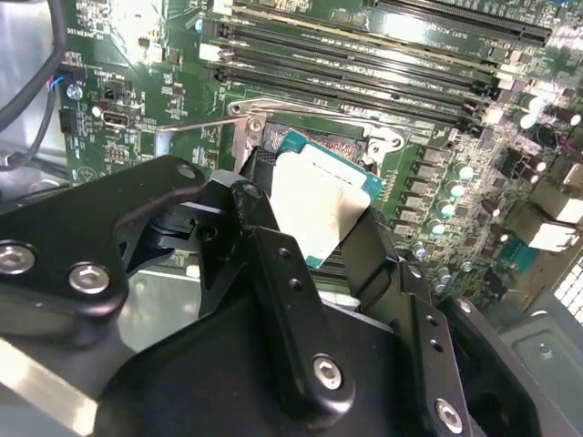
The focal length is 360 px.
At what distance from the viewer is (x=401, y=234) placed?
243 millimetres

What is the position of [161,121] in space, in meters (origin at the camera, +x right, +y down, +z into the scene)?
(-0.073, -0.054, 0.205)

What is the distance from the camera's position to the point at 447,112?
0.664 ft

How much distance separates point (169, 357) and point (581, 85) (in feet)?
0.806

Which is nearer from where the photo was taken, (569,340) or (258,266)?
(258,266)

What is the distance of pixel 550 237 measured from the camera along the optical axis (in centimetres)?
21.2

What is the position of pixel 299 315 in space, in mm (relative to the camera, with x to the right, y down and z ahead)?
(2, 20, 73)

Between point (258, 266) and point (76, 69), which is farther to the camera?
point (76, 69)

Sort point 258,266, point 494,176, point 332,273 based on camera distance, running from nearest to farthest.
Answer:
1. point 258,266
2. point 494,176
3. point 332,273

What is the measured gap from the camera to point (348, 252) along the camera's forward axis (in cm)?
15.4

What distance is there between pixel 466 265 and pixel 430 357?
19.8 cm

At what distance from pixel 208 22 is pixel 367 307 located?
5.62 inches

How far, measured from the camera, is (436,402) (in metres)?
0.071

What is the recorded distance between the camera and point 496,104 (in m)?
0.185

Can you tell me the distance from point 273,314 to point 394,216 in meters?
0.181

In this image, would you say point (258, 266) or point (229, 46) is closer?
point (258, 266)

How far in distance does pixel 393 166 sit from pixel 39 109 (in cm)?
21.6

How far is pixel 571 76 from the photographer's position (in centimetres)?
19.4

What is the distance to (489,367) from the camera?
3.85 inches

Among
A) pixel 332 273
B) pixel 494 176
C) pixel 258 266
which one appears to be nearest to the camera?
pixel 258 266

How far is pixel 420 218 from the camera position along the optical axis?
23.8 centimetres

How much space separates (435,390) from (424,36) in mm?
172

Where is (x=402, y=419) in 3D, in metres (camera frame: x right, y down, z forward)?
(0.022, 0.041, 0.071)
